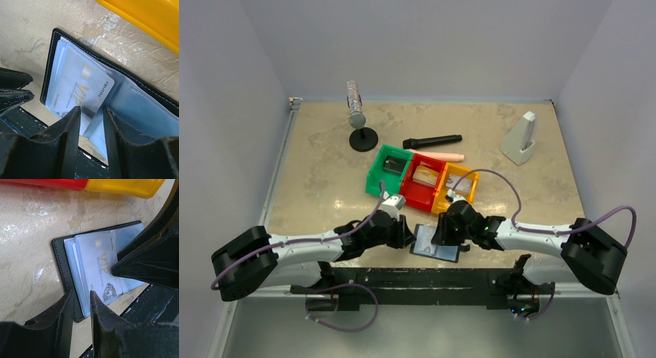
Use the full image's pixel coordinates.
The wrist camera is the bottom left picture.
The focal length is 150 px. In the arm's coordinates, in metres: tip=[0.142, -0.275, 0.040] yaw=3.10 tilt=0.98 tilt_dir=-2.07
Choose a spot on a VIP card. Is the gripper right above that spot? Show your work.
VIP card: at (100, 264)
Going straight down, the gripper lands at: (68, 290)
Offset right in the picture ≈ 0.040 m
Offset up in the picture ≈ 0.031 m
Picture right, in the arm's axes = (cos(yaw), sin(yaw)) = (cos(3.10), sin(3.10)) = (-0.999, 0.042)
Picture up, in the arm's axes = (-sin(yaw), cos(yaw)) = (-0.042, -0.999)
Move = offset right × picture right + offset up × picture up = 0.040 × (-0.999, 0.042) + 0.031 × (-0.042, -0.999) = (-0.041, -0.029) m
Target = tip + move = (0.142, -0.275) + (-0.041, -0.029) = (0.101, -0.304) m
Length of the move = √((-0.041)² + (-0.029)²) = 0.050 m
Lined up (within 0.02 m)? 0.050 ≥ 0.02, so no
